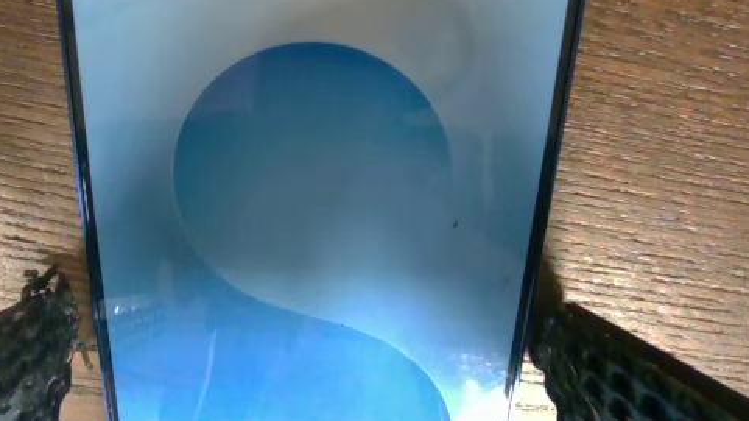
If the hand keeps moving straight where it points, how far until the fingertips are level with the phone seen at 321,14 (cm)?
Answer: 0.8 cm
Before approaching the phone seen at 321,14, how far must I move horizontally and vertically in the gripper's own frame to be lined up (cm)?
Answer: right 0.1 cm / up 5.7 cm
